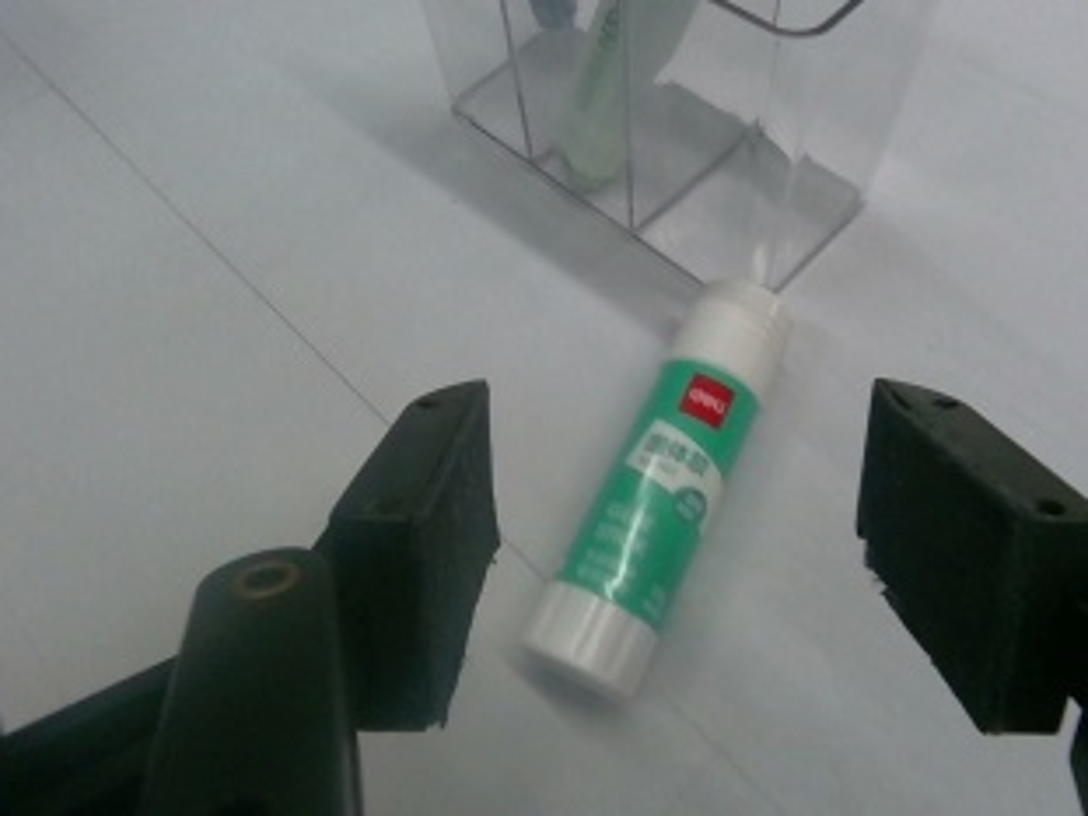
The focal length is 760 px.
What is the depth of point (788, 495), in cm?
18.2
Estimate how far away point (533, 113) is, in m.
0.21
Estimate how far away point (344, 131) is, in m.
0.25
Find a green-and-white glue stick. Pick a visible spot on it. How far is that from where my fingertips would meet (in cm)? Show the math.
Where the fingertips would meet: at (670, 438), depth ≈ 11.2 cm
Green-and-white glue stick: at (659, 485), depth ≈ 15.8 cm
Forward = object depth − fingertip depth = 15.8 − 11.2 = 4.6 cm
Right of the fingertips ≈ 0.1 cm
Down from the fingertips ≈ 1.2 cm
Total distance = √(forward² + right² + down²) = √(4.6² + 0.1² + 1.2²) = 4.8 cm
